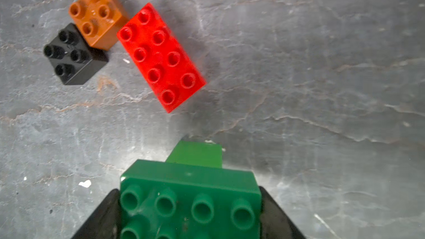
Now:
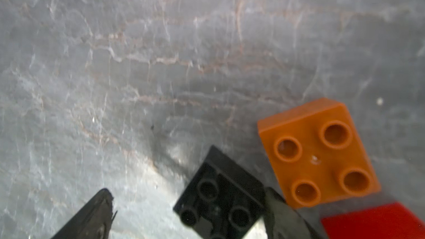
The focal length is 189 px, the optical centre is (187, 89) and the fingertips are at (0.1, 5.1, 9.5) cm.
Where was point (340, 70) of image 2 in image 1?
out of view
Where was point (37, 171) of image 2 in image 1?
out of view
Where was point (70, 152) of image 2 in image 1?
out of view
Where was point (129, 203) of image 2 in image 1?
[28, 87]
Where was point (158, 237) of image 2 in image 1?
[49, 102]
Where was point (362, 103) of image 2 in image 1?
out of view
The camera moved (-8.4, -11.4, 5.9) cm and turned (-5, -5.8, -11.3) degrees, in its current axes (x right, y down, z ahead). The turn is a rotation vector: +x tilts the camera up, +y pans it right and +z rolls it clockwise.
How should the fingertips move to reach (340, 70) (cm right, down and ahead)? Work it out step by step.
Same point in image 1: out of view, so can't triangulate
Depth ≈ 8.3 cm
Right of the camera = (x - centre x) × depth / focal length = (340 - 187) × 8.3 / 189 = 6.7 cm
Down from the camera = (y - centre y) × depth / focal length = (70 - 89) × 8.3 / 189 = -0.8 cm
Offset = (right, down, depth) - fingertips = (6.7, -0.8, 8.3) - (0.1, 5.1, 9.5) = (6.6, -5.9, -1.2) cm
Would closing now pinch that exact spot? no
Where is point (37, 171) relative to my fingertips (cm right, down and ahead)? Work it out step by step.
Same point in image 1: out of view, so can't triangulate
Depth ≈ 15.0 cm
Right of the camera ≈ -11.9 cm
Down from the camera ≈ 6.1 cm
Offset = (right, down, depth) - fingertips = (-11.9, 6.1, 15.0) - (0.1, 5.1, 9.5) = (-12.0, 1.0, 5.5) cm
Would closing now pinch that exact spot? no
